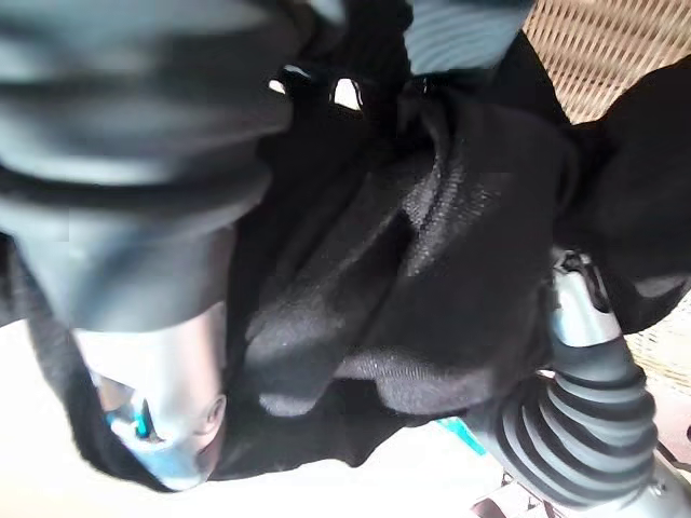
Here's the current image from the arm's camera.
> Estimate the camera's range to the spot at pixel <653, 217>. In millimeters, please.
Around 147 mm.
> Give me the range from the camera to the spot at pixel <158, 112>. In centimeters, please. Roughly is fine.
Around 5 cm.
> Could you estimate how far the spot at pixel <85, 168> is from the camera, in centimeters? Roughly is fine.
Around 5 cm.
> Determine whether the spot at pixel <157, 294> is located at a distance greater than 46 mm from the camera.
Yes.
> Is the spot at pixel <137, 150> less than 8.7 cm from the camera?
Yes.
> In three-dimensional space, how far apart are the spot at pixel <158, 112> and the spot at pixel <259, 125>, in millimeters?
Around 17 mm.
